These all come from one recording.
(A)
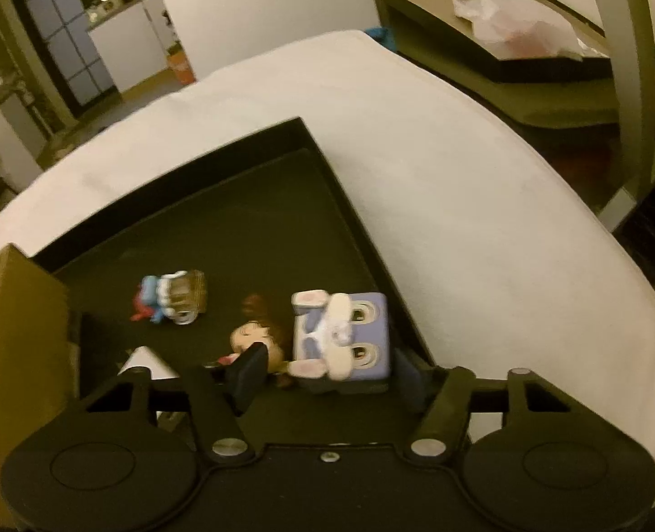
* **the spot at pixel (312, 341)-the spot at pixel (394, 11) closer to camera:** spot at pixel (312, 341)
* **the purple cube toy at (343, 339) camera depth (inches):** 5.6
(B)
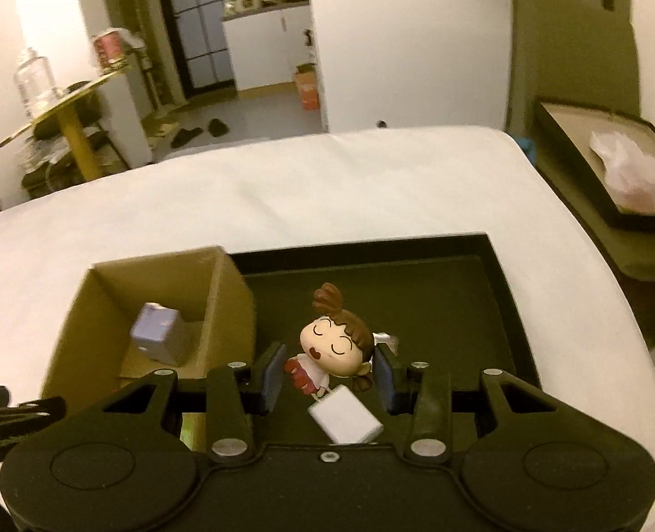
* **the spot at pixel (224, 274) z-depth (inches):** 9.9
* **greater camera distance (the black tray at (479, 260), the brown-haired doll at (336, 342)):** black tray
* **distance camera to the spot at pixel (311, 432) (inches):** 9.5
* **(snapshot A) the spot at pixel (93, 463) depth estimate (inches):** 1.7
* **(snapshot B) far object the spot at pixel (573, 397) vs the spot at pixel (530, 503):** spot at pixel (573, 397)
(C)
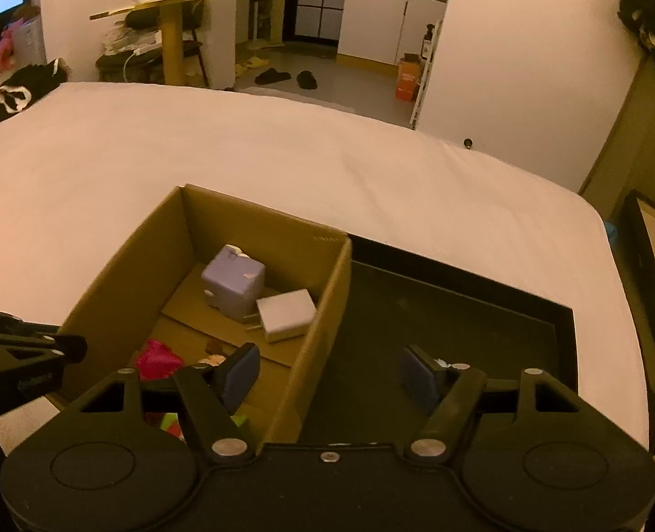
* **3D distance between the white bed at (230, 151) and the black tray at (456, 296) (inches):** 15.3
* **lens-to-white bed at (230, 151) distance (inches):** 19.3
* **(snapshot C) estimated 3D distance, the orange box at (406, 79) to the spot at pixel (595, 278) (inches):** 74.7
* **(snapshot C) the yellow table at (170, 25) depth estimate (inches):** 30.9
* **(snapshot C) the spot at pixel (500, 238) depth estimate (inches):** 16.5
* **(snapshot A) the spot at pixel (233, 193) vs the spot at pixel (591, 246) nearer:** spot at pixel (591, 246)
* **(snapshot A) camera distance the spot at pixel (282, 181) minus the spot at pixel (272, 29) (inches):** -37.0
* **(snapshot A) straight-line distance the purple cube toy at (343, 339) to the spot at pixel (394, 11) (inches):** 23.6
